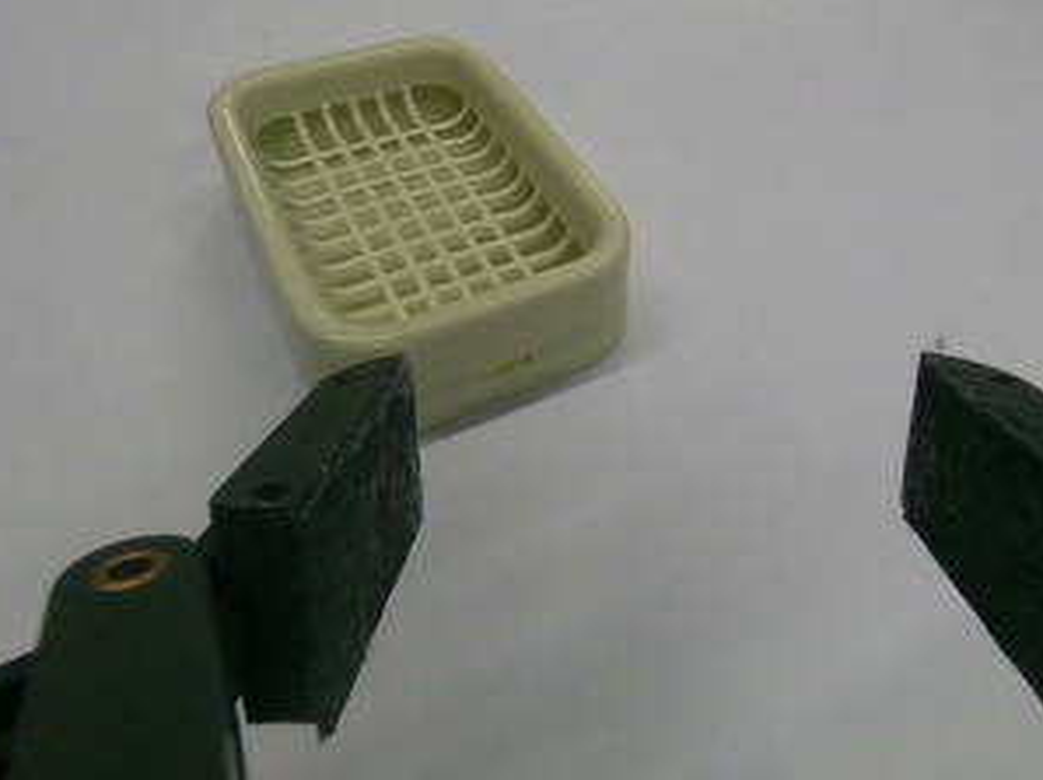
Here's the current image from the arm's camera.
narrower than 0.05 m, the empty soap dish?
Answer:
No
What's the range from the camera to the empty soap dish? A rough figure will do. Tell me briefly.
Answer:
It's 0.21 m away.
